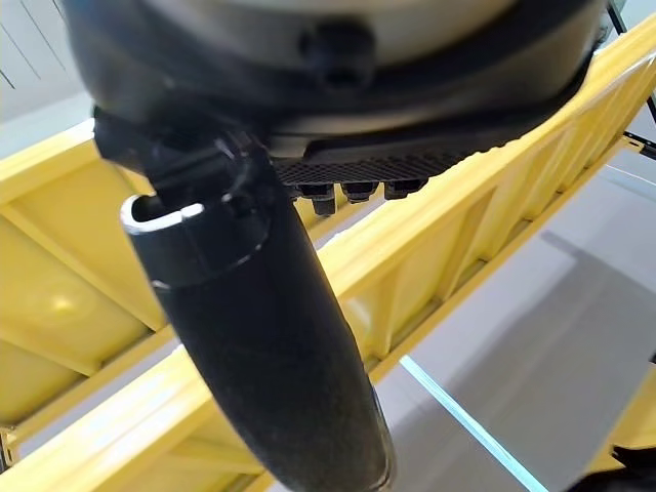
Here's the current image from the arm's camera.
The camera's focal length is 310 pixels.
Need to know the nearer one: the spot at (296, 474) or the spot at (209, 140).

the spot at (209, 140)

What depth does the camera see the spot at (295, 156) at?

6.4 cm

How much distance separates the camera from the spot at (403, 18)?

4.2 cm

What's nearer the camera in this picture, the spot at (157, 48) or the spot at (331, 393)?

the spot at (157, 48)

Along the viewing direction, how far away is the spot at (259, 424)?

7.1 cm

